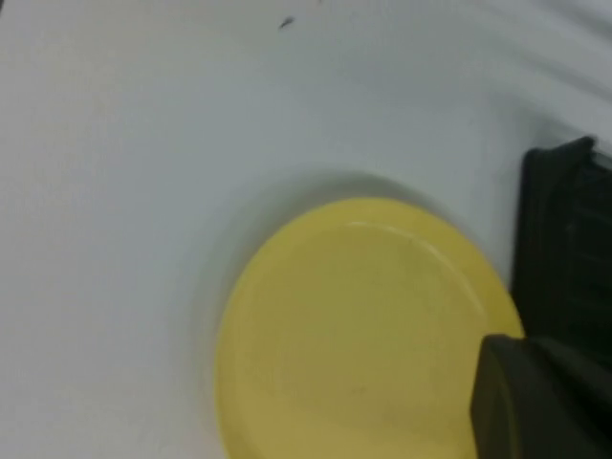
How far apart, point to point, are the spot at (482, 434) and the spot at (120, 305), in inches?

approx. 8.5 in

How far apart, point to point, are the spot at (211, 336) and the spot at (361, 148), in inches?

approx. 5.7 in

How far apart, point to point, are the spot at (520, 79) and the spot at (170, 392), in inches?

approx. 12.4 in

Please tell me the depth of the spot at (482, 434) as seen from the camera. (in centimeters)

approx. 10.8 cm

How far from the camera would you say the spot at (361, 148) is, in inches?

approx. 13.9 in

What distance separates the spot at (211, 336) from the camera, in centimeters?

approx. 29.8 cm

